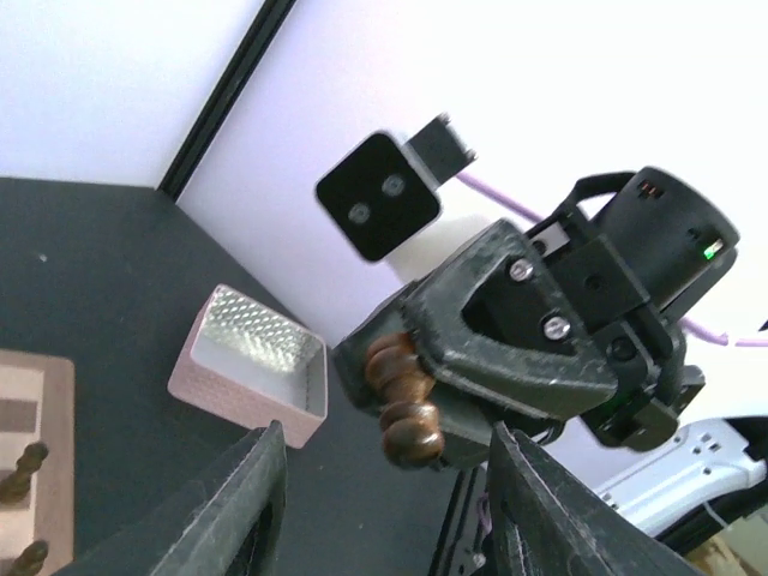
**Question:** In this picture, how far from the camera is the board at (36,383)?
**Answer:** 0.380m

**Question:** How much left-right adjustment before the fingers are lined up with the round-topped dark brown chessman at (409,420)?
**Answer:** right by 0.005m

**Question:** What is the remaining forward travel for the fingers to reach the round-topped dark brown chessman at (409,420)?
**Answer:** 0.013m

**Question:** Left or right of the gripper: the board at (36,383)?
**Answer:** left

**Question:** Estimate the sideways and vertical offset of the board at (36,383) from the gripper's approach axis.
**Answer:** left by 0.289m; down by 0.161m

